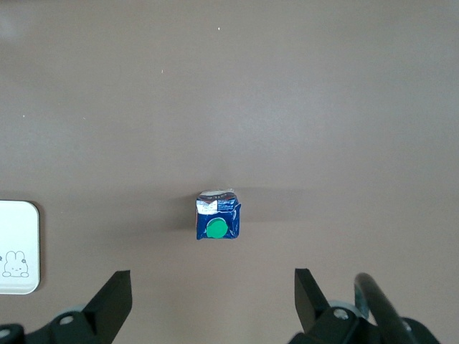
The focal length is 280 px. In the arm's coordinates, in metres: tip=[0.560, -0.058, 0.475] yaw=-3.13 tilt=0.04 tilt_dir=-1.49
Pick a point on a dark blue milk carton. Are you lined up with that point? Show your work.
Dark blue milk carton: pixel (217, 206)
Spot straight below the gripper: (225, 183)
Error right in the image: about -0.008 m
Error up in the image: about -0.014 m
Image right, in the arm's axes = (cos(yaw), sin(yaw)) = (cos(-3.13), sin(-3.13)) = (-1.000, -0.012)
Image up, in the arm's axes = (-sin(yaw), cos(yaw)) = (0.012, -1.000)
Move = error right * image right + error up * image up = -0.008 * (-1.000, -0.012) + (-0.014) * (0.012, -1.000) = (0.008, 0.014) m
New position = tip + move = (0.560, -0.058) + (0.008, 0.014) = (0.568, -0.044) m
Length of the move = sqrt(0.008^2 + 0.014^2) = 0.016 m
Lined up (within 0.02 m)? 0.016 < 0.02, so yes
